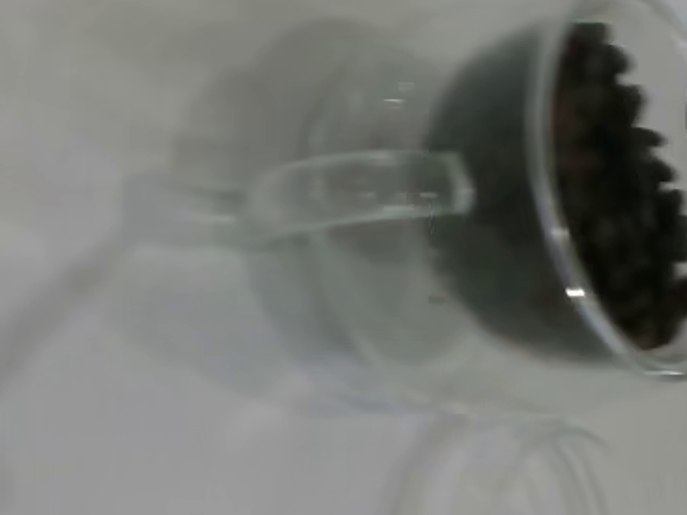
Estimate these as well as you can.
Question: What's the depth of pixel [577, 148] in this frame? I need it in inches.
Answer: Roughly 9 in

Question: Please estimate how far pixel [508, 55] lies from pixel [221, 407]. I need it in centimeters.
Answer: Roughly 10 cm

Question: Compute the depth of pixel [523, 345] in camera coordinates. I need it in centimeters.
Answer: Roughly 25 cm

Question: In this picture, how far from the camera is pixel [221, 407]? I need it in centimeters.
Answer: Roughly 26 cm

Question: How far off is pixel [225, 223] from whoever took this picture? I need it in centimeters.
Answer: Roughly 26 cm

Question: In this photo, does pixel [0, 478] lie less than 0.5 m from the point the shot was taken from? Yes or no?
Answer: Yes

